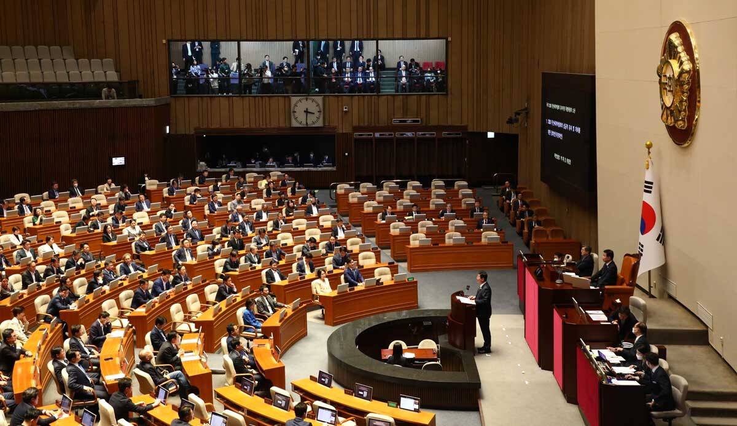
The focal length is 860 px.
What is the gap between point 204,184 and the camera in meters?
25.2

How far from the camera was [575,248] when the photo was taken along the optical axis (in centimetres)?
1931

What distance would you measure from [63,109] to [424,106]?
1132 cm

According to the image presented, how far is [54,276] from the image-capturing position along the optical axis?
15.2 metres

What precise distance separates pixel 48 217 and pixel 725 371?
1538cm

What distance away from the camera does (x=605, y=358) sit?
9.97 m

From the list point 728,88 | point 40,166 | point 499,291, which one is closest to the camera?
point 728,88

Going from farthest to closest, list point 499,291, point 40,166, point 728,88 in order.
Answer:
point 40,166
point 499,291
point 728,88

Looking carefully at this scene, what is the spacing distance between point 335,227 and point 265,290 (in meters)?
5.08

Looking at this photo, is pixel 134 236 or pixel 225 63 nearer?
pixel 134 236

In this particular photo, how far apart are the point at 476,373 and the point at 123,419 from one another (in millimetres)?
4901

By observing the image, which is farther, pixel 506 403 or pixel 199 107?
pixel 199 107

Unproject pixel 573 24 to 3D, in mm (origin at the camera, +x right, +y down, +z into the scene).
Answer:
(4801, -4405, 20188)

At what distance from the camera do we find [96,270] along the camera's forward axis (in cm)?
1520

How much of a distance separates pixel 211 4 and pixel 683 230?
1962 centimetres

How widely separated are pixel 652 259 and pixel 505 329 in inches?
116

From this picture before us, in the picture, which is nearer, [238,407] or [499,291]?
[238,407]

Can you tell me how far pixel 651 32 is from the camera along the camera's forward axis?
13.2 metres

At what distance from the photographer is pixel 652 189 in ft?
42.2

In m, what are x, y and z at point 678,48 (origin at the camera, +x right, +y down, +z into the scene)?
(4.28, -2.27, 11.90)

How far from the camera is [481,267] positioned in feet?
63.3

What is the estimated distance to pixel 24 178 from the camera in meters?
24.6

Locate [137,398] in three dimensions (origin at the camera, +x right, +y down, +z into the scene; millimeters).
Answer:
(-2798, 2245, 10422)
